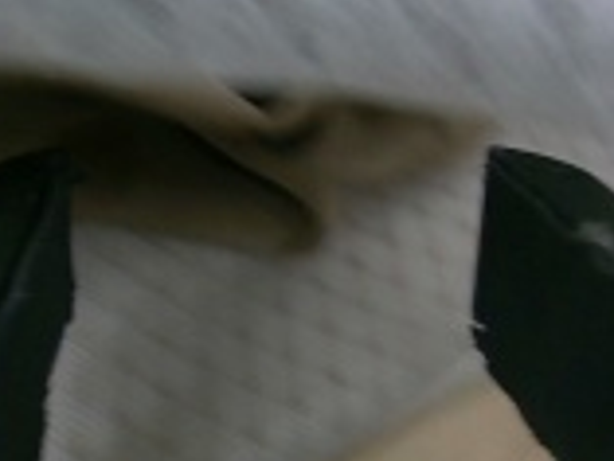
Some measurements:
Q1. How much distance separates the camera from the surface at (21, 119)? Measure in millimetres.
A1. Roughly 116mm from the viewpoint.

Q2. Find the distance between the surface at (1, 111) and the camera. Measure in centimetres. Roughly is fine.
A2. Looks like 12cm.

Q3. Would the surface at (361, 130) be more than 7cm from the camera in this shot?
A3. yes

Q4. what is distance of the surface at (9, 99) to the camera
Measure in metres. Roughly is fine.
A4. That's 0.12m.

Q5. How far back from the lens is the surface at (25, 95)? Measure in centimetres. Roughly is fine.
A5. It's roughly 12cm from the lens.

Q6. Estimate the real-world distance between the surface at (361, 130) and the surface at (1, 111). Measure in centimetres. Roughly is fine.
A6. 5cm or so.

